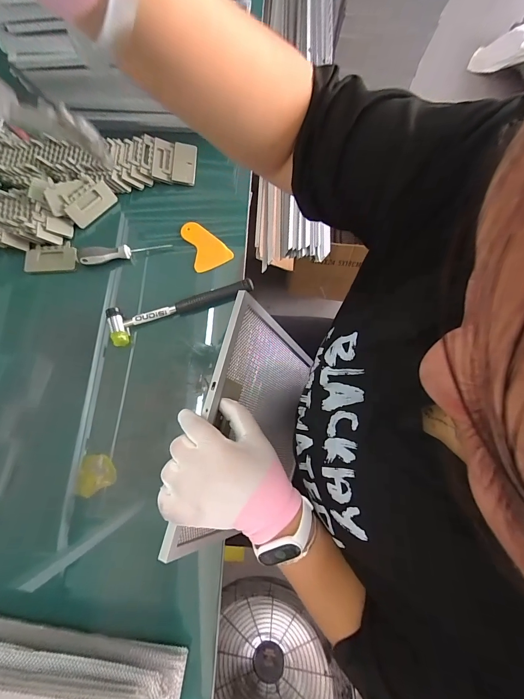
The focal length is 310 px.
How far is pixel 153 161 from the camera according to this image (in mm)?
573

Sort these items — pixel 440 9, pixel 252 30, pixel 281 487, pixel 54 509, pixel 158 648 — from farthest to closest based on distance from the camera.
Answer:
pixel 440 9 > pixel 54 509 > pixel 158 648 > pixel 281 487 > pixel 252 30

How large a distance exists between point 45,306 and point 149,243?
1.255ft

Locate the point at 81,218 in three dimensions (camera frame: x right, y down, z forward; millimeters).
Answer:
(-319, -231, 550)

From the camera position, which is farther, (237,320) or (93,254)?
(93,254)

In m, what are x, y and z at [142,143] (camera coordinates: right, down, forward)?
(-0.219, -0.376, 0.569)

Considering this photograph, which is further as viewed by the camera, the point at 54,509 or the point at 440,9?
the point at 440,9

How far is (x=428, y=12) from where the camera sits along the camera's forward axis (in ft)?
3.244

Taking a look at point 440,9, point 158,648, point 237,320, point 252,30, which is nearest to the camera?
point 252,30

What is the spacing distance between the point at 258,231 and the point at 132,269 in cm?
29.9

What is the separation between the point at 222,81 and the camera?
0.679ft

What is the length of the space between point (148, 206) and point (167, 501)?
2.380ft

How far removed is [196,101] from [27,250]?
1.594 feet

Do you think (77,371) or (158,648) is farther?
(77,371)

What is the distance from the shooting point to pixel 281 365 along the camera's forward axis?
46.5 centimetres

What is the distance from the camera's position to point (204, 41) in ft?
0.597

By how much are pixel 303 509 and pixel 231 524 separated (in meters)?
0.074

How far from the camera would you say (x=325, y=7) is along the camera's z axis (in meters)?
1.016

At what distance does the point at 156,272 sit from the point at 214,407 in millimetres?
770

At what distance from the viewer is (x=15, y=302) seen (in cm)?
62.6

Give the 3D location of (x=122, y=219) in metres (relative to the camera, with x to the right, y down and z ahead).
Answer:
(-0.363, -0.337, 0.810)

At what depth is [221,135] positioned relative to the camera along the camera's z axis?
0.842 feet

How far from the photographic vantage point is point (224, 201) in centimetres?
76.8
